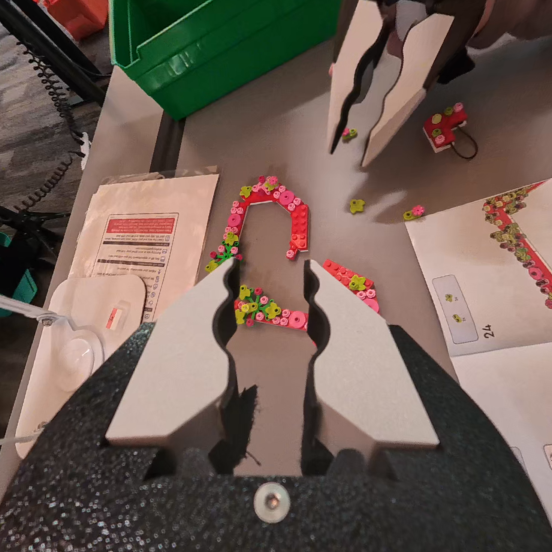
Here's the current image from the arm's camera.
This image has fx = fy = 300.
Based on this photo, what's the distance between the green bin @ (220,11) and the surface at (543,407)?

Roughly 17.8 inches.

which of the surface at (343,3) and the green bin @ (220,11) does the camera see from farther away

The green bin @ (220,11).

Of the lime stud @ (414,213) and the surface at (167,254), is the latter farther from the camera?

Yes.

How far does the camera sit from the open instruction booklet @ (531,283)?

Roughly 9.1 inches.

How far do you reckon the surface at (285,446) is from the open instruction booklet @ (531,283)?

Roughly 9.2 inches.

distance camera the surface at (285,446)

Roughly 10.0 inches.

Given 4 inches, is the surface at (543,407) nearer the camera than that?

No.

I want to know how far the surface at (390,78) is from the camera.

Roughly 13.3 inches.

